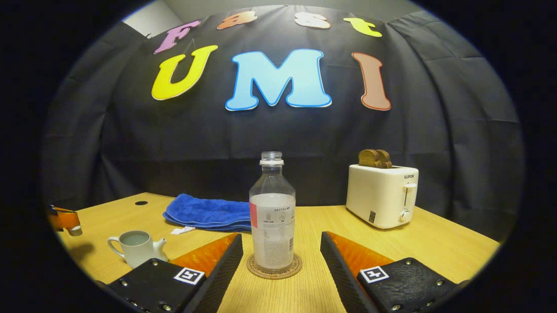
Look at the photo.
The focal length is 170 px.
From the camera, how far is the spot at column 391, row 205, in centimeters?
27.4 cm
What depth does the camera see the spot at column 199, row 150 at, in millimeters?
544 mm
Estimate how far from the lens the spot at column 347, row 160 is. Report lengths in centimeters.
50.5 cm
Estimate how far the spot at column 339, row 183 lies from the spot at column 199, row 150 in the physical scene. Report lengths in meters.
0.508 m
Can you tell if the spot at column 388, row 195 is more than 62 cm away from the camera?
No
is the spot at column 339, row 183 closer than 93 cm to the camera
Yes
